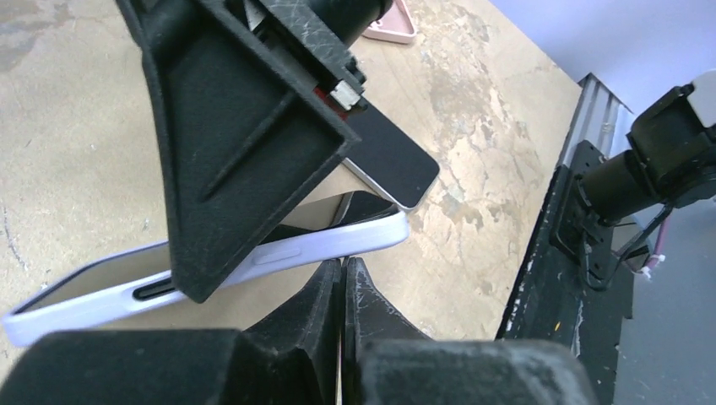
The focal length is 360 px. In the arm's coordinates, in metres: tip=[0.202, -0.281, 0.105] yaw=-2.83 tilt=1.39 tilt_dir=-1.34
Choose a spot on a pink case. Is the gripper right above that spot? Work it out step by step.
Pink case: at (393, 29)
Spot straight below the gripper: (344, 267)
Offset right in the image ≈ 0.079 m
Offset up in the image ≈ 0.324 m
Image right, in the arm's axes = (cos(yaw), sin(yaw)) = (cos(-2.83), sin(-2.83)) = (-0.952, -0.307)
Image up, in the arm's axes = (-sin(yaw), cos(yaw)) = (0.307, -0.952)
Move = offset right · image right + offset up · image up = 0.079 · (-0.952, -0.307) + 0.324 · (0.307, -0.952) = (0.024, -0.333) m
Goal = tip + move = (0.202, -0.281) + (0.024, -0.333) = (0.226, -0.614) m
Length of the move = √(0.024² + (-0.333)²) = 0.334 m
Lined up (within 0.02 m)? 0.334 ≥ 0.02, so no
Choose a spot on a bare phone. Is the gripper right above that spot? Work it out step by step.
Bare phone: at (388, 160)
Spot straight below the gripper: (344, 267)
Offset right in the image ≈ 0.067 m
Offset up in the image ≈ 0.135 m
Image right, in the arm's axes = (cos(yaw), sin(yaw)) = (cos(-2.83), sin(-2.83)) = (-0.952, -0.307)
Image up, in the arm's axes = (-sin(yaw), cos(yaw)) = (0.307, -0.952)
Move = offset right · image right + offset up · image up = 0.067 · (-0.952, -0.307) + 0.135 · (0.307, -0.952) = (-0.022, -0.149) m
Goal = tip + move = (0.202, -0.281) + (-0.022, -0.149) = (0.180, -0.430) m
Length of the move = √((-0.022)² + (-0.149)²) = 0.151 m
Lined up (within 0.02 m)? 0.151 ≥ 0.02, so no
